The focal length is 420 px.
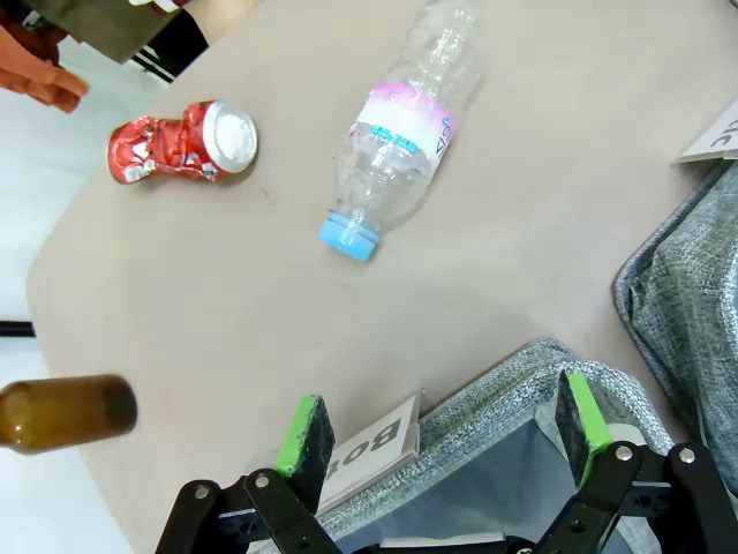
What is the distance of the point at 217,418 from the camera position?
9.72 inches

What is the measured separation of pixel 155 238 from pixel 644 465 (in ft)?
0.964

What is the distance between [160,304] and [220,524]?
206mm

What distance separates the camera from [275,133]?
27.3 centimetres

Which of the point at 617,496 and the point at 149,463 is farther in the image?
the point at 149,463

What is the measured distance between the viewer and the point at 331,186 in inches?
10.41

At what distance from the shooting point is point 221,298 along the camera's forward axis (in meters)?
0.259

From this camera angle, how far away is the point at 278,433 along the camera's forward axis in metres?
0.243

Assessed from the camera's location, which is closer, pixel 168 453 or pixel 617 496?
pixel 617 496

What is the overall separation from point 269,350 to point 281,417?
0.042 meters

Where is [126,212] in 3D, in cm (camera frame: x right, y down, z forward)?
(-17.1, -5.4, 27.1)

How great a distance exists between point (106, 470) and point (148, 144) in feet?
0.768

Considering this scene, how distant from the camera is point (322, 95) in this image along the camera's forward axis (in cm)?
27.6

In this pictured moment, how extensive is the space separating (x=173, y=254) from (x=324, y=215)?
10.6 cm

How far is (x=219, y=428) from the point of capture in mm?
245

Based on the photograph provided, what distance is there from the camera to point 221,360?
0.830 ft

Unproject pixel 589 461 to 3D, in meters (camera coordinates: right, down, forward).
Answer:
(0.059, 0.045, 0.090)

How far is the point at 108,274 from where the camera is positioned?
0.870 feet

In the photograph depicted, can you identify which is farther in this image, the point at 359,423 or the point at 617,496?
the point at 359,423

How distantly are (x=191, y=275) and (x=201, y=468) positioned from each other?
12.7cm

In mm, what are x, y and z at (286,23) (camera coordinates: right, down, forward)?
(-59, -213, 291)
